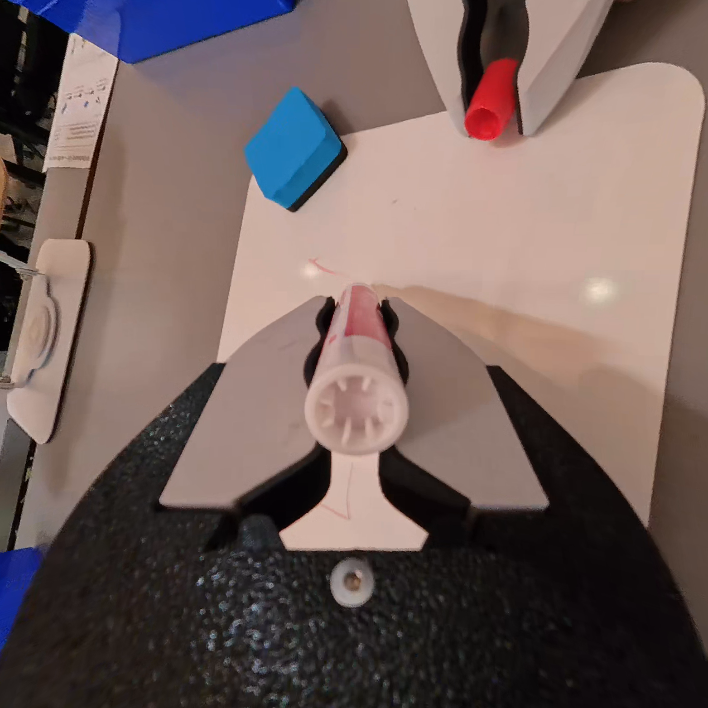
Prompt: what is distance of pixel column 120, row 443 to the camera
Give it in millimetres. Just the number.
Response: 314

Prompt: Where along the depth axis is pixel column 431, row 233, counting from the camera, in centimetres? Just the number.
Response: 16.7

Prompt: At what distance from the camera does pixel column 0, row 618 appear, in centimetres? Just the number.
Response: 28.0

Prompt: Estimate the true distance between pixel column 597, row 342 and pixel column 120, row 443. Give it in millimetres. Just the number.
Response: 347

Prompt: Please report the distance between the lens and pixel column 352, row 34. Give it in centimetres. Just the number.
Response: 20.6

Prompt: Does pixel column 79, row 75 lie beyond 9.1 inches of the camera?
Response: yes

